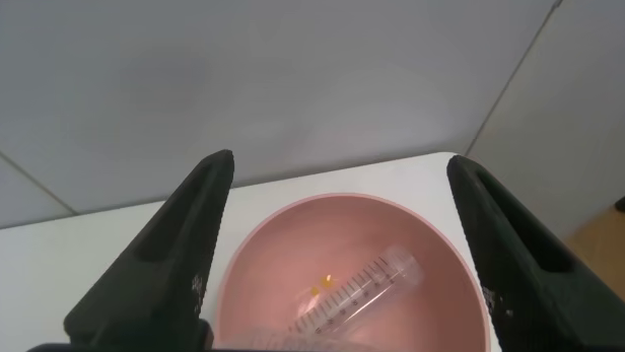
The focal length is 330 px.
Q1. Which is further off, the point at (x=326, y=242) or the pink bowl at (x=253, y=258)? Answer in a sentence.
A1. Of the point at (x=326, y=242) and the pink bowl at (x=253, y=258), the one farther from the camera is the point at (x=326, y=242).

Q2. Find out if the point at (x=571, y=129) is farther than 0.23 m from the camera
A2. Yes

